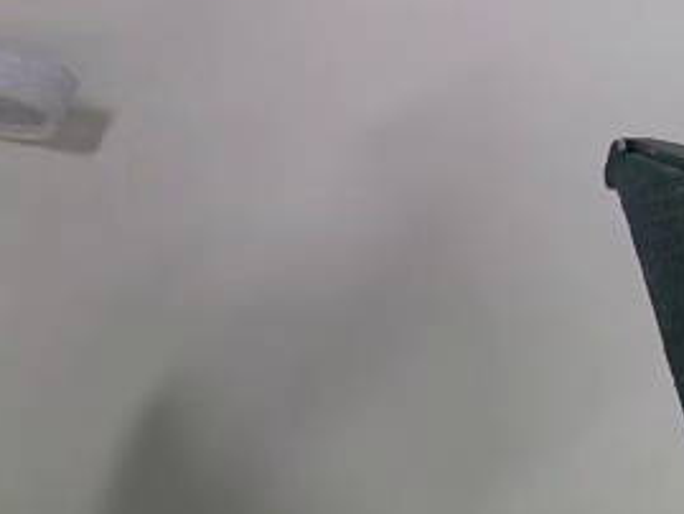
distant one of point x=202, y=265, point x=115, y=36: Point x=115, y=36.
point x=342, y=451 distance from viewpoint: 131 millimeters.
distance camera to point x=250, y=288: 139 millimeters.
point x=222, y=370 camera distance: 134 millimeters.
